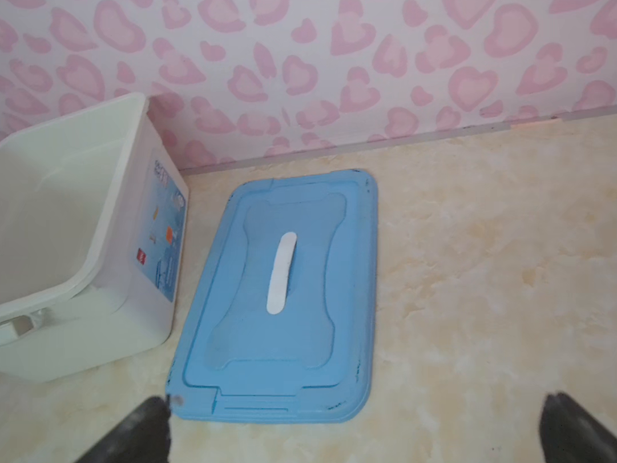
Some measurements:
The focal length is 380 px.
Prompt: how much further forward from the jaw tips to the blue lid seen at (263, 366)
(a) 40.9 centimeters (b) 24.6 centimeters
Response: b

Prompt: lateral offset of the blue lid seen at (263, 366) from the end effector's fingertips.
(a) right by 9.8 centimeters (b) left by 9.8 centimeters
Response: b

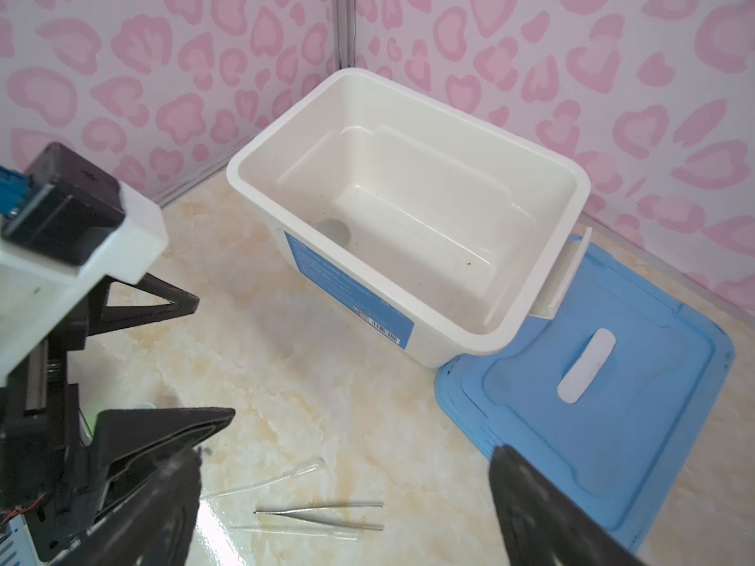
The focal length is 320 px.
Prompt: how much further forward from the jaw tips to the white bin seen at (443, 205)
(a) 28.3 centimeters (b) 56.2 centimeters (c) 39.9 centimeters
Response: c

Prompt: lateral offset of the tweezers seen at (346, 505) from the end effector's fingertips.
Response: right by 0.4 centimeters

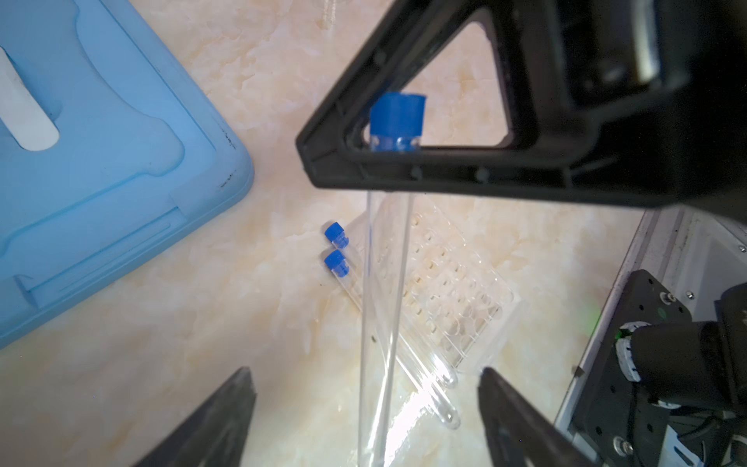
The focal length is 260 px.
Prompt: how much further forward from the jaw tips to the blue cap seen at (398, 111)
Response: 1.3 centimeters

Prompt: lateral offset of the blue cap seen at (398, 111) from the end effector's fingertips.
Response: right by 1.0 centimeters

